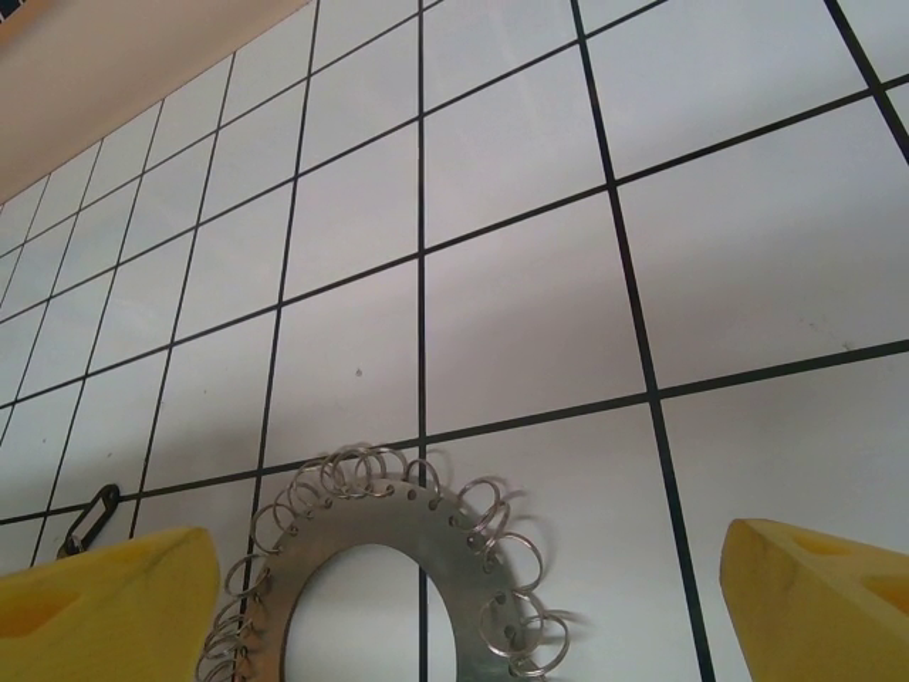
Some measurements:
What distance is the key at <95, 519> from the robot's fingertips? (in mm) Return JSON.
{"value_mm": 339}

